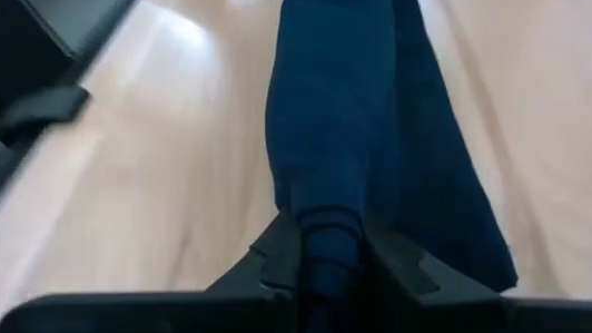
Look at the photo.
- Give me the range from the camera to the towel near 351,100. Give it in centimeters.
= 14.3
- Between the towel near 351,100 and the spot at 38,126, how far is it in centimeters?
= 17.8
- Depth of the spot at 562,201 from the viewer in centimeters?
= 10.1
